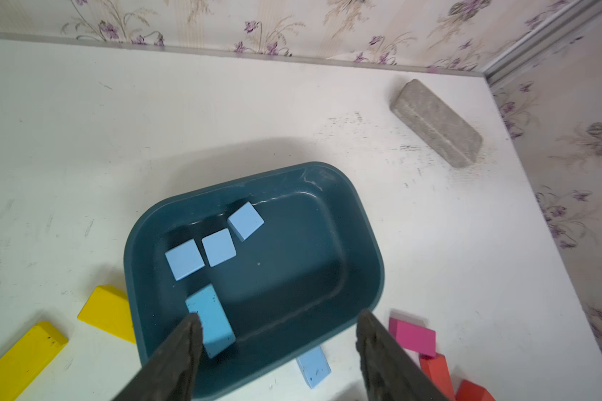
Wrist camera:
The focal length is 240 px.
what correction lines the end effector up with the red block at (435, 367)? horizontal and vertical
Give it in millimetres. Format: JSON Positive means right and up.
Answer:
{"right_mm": 193, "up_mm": -238}
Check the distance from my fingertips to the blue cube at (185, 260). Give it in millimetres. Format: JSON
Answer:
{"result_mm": 182}
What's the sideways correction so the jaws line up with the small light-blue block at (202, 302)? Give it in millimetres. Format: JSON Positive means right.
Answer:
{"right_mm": -78}
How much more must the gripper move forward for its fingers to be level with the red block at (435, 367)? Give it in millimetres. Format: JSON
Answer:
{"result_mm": 112}
